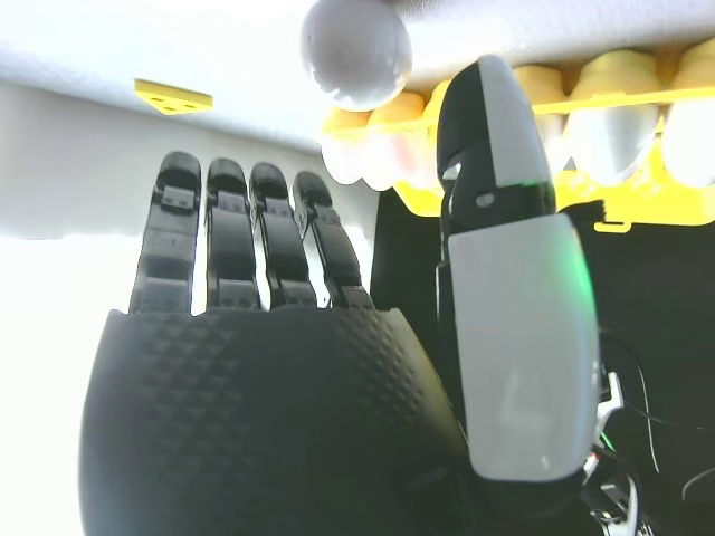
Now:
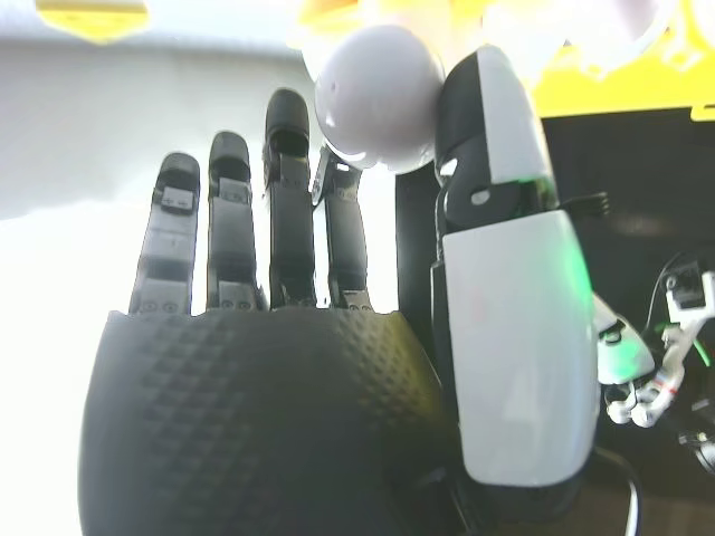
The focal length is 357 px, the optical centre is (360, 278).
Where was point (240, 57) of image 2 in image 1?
[264, 142]
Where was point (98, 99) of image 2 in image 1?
[146, 156]
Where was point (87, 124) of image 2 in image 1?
[132, 173]
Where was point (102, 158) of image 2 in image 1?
[136, 200]
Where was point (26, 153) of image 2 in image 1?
[77, 187]
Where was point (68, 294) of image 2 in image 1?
[77, 310]
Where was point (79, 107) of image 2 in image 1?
[129, 159]
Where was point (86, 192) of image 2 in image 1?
[116, 226]
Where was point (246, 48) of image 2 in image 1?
[271, 137]
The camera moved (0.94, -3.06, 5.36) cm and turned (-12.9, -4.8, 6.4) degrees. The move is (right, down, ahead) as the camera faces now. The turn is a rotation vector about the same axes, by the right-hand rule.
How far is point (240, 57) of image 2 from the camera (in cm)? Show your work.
Same point in image 1: (264, 142)
Lens distortion: too large to triangulate
Depth by eye ≈ 32.3 cm
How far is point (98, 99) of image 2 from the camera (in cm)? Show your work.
Same point in image 1: (146, 156)
Lens distortion: too large to triangulate
Depth by eye ≈ 27.5 cm
